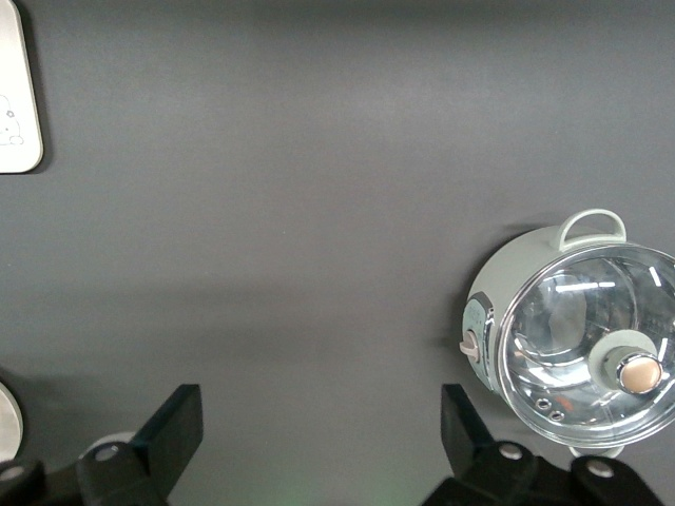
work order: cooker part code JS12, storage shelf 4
Q: How far is it from point column 289, row 402 over to the spot at column 16, row 95? Reply in plain English.
A: Roughly 0.558 metres.
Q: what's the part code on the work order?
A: JS12
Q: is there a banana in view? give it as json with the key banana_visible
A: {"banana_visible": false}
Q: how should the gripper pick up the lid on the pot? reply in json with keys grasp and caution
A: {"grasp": "close on the round knob in the middle and lift straight up", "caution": "go gently, the clear lid could be breakable"}
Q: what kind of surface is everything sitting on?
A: a plain grey surface
